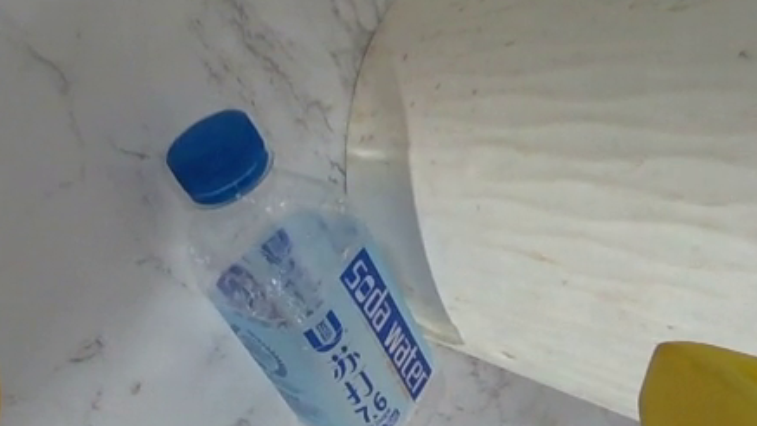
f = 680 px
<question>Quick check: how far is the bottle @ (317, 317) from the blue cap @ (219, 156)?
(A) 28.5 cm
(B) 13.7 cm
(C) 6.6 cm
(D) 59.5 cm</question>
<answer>(C)</answer>
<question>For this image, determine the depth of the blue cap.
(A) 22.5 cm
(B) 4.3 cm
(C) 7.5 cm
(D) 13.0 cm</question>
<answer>(A)</answer>
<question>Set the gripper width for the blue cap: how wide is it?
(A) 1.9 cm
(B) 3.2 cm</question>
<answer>(B)</answer>
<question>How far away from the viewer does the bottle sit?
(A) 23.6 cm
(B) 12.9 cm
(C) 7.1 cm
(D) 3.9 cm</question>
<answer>(A)</answer>
